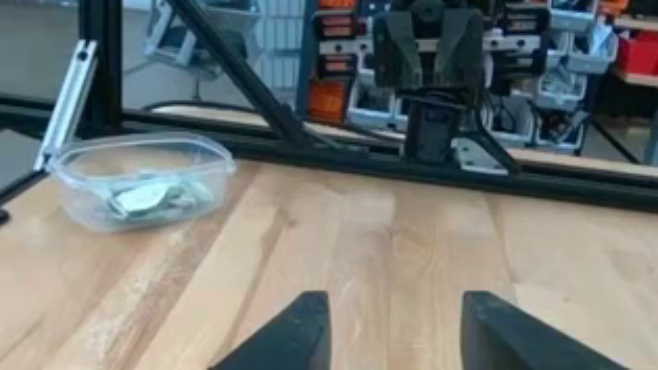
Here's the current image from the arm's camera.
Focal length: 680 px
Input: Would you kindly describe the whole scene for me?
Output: A light wooden tabletop fills the foreground, with a clear plastic container holding some pale green and white items on the left and two dark gripper fingers at the bottom edge. Behind it are a black metal frame and some dark mechanical equipment. Storage bins in grey, orange and red can be seen in the background.
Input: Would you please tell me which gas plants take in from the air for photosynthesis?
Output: Plants take in carbon dioxide for photosynthesis.
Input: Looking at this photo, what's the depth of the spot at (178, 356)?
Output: 15.3 inches
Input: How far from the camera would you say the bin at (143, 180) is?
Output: 21.7 inches
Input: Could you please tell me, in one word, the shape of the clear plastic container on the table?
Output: Rectangular
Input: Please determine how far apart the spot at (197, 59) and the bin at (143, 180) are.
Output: 111.2 inches
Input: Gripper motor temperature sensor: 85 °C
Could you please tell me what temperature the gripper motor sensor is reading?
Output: The gripper motor temperature sensor is reading 85 °C.
